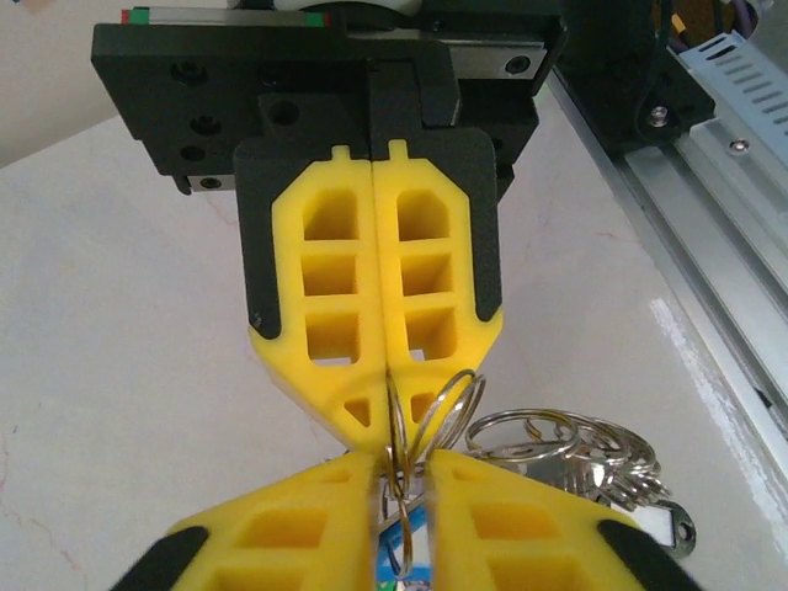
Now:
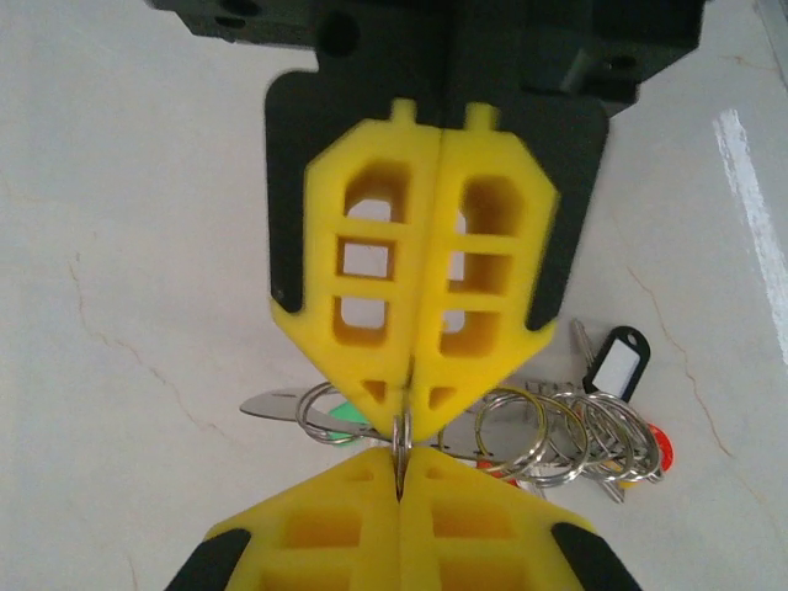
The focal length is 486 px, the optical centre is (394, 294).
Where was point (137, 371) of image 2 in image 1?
[45, 555]
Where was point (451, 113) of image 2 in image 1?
moved
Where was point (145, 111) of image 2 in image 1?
[115, 291]
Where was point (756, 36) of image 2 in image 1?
[620, 219]
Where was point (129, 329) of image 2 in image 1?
[49, 505]
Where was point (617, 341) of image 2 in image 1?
hidden
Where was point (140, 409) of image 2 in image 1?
out of view
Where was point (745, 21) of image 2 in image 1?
[609, 209]
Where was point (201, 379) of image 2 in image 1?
[115, 560]
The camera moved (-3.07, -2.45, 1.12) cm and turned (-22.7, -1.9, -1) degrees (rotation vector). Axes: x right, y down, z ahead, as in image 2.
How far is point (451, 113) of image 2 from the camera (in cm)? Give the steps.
Match in image 1: it moved, so can't triangulate
Depth by eye ≈ 7.0 cm
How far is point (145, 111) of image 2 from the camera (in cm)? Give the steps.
Match in image 1: (115, 291)
Lens distortion: small
With the camera's turn undone = (115, 291) rotated by (22.7, 1.9, 1) degrees = (115, 84)
Parallax in x = 115 - 145 = -30 px
Pixels from centre = 115 - 394 = -279 px
Depth = (focal length × move right - pixels from centre × move ahead) / parallax = (486 × (-3.07) - (-279) × 1.12) / (-30) = (-1492.02 - (-312.48)) / (-30) = -1179.54 / (-30) = 39.3 cm
